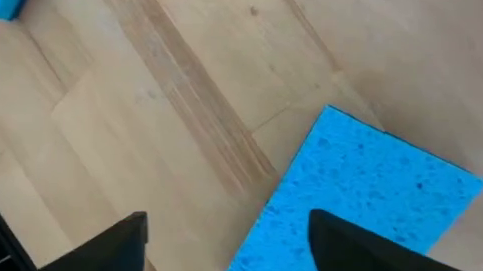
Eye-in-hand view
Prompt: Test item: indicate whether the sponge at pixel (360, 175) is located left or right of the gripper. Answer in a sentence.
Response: Measured against the claw, the sponge at pixel (360, 175) lies right.

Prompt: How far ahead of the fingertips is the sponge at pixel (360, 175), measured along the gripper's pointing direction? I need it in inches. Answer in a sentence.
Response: Projected onto the approach axis, the distance from the fingertips to the sponge at pixel (360, 175) comes to 0.8 in.

